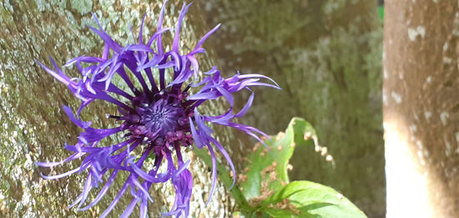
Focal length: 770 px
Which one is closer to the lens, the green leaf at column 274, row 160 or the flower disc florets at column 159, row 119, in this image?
flower disc florets
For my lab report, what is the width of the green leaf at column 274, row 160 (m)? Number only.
0.015
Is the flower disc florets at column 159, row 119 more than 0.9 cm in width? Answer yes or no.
Yes
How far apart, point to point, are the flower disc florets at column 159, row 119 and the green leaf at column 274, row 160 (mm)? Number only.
65
